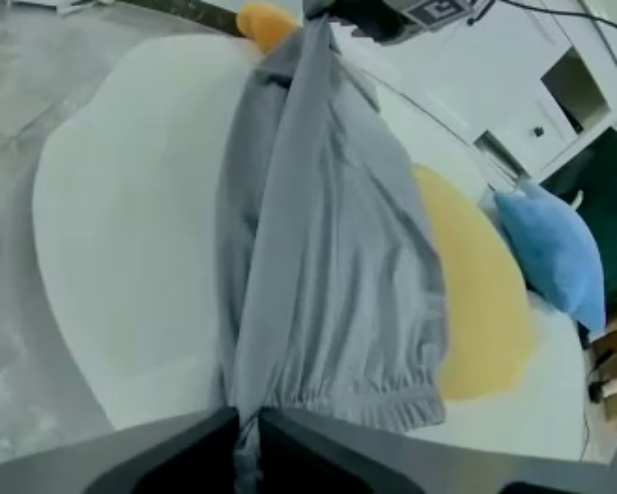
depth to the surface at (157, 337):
14.2 cm
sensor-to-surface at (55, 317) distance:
11.4 cm
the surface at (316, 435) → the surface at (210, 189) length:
18.9 cm
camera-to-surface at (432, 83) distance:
72.8 cm
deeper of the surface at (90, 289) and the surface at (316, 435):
The surface at (90, 289)
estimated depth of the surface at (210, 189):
21.3 cm
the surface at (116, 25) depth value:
72.2 cm
